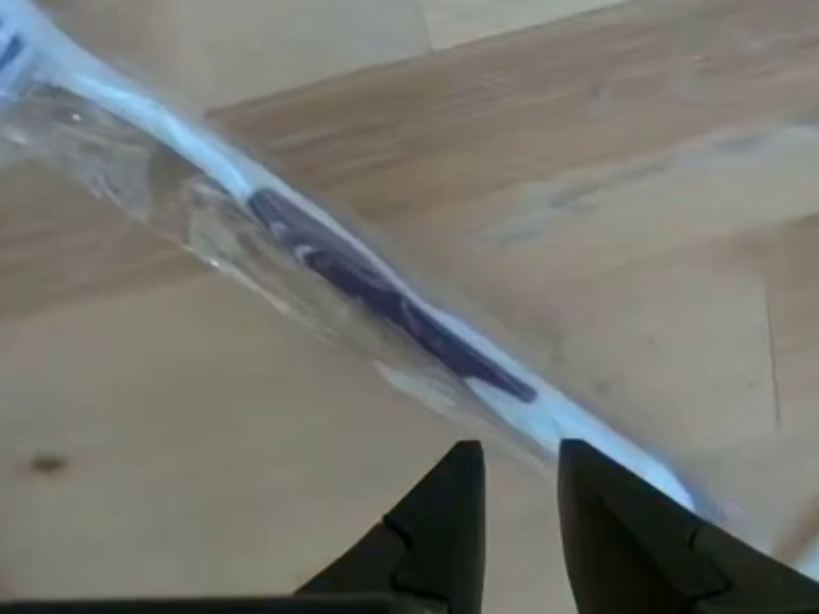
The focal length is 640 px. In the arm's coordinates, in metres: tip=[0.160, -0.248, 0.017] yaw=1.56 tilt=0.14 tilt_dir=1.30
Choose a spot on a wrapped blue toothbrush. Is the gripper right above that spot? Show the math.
Wrapped blue toothbrush: at (338, 285)
Where the gripper would land: (490, 396)
Gap right in the picture: about -0.029 m
Gap up in the picture: about 0.025 m
Picture right, in the arm's axes = (cos(yaw), sin(yaw)) = (cos(1.56), sin(1.56)) = (0.011, 1.000)
Picture up, in the arm's axes = (-sin(yaw), cos(yaw)) = (-1.000, 0.011)
Move = gap right * picture right + gap up * picture up = -0.029 * (0.011, 1.000) + 0.025 * (-1.000, 0.011) = (-0.025, -0.029) m
Goal = tip + move = (0.160, -0.248) + (-0.025, -0.029) = (0.135, -0.277) m
Length of the move = sqrt((-0.025)^2 + (-0.029)^2) = 0.038 m
Lined up (within 0.02 m)? 0.038 >= 0.02, so no
